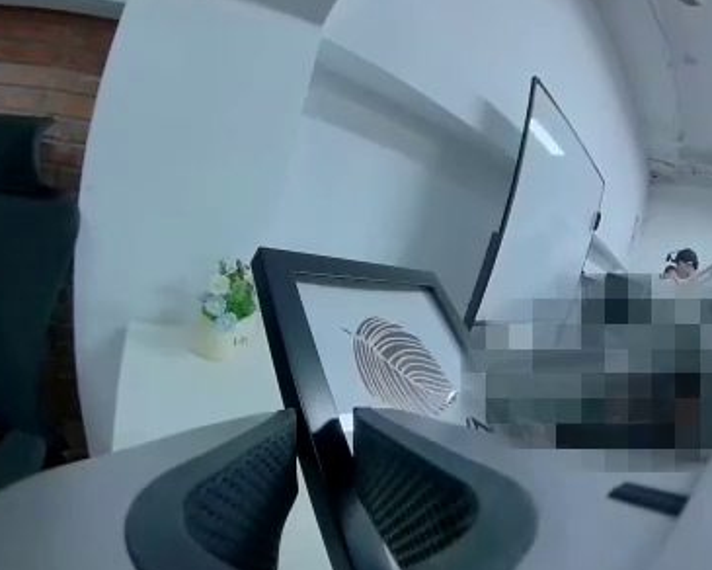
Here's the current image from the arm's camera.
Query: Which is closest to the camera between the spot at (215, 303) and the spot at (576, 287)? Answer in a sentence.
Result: That would be the spot at (215, 303).
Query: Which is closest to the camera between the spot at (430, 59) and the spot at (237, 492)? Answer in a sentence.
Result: That would be the spot at (237, 492).
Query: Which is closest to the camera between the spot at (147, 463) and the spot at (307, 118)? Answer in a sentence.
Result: That would be the spot at (147, 463).
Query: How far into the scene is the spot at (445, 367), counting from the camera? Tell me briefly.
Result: About 16.3 centimeters.
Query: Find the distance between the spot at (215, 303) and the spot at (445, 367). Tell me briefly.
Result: Just about 40.2 centimeters.
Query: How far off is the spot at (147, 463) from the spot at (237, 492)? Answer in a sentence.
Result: That's roughly 2.6 centimeters.
